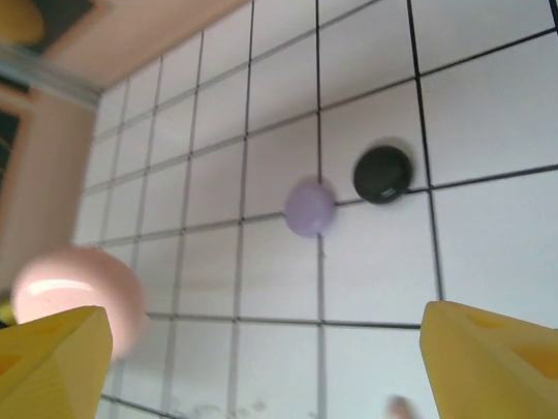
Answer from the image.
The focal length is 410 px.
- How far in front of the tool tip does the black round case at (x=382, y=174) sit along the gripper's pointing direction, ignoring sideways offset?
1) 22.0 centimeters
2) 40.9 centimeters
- 1)
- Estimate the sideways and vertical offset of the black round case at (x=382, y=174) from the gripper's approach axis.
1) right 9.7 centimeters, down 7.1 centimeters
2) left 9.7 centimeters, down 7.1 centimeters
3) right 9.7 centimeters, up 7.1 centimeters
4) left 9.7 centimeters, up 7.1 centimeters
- 1)
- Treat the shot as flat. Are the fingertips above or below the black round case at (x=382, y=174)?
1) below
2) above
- 1)
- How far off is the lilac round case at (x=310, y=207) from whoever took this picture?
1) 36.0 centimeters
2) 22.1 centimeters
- 1)
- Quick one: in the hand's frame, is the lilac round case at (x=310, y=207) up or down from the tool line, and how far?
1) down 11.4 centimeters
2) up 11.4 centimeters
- 1)
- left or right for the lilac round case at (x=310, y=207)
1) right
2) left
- 1)
